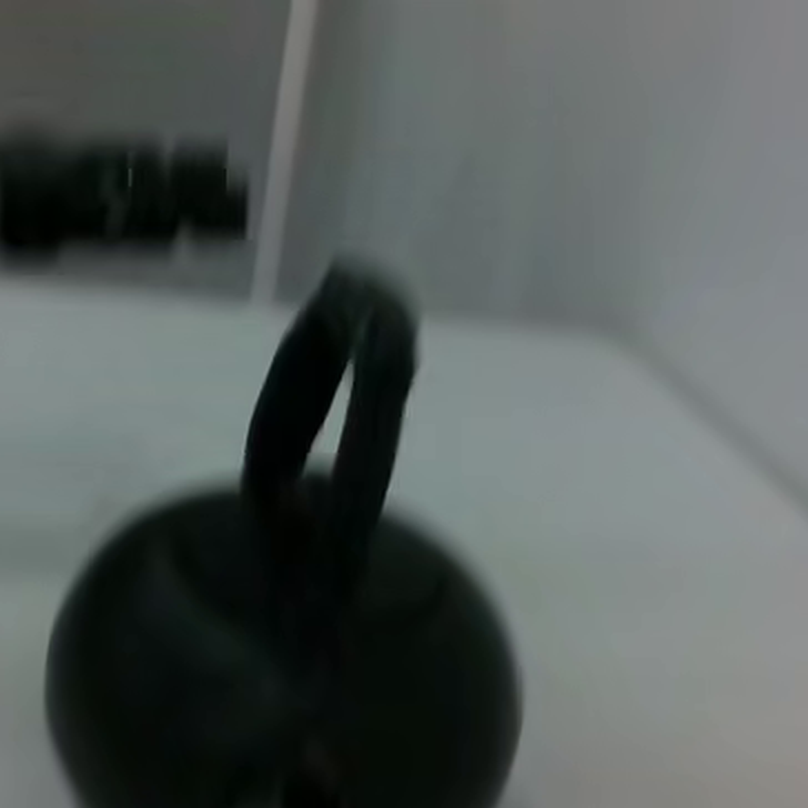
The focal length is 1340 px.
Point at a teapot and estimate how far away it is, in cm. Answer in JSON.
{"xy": [285, 713], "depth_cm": 31.1}
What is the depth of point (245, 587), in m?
0.329
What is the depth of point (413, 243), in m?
1.104
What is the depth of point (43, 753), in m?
0.395
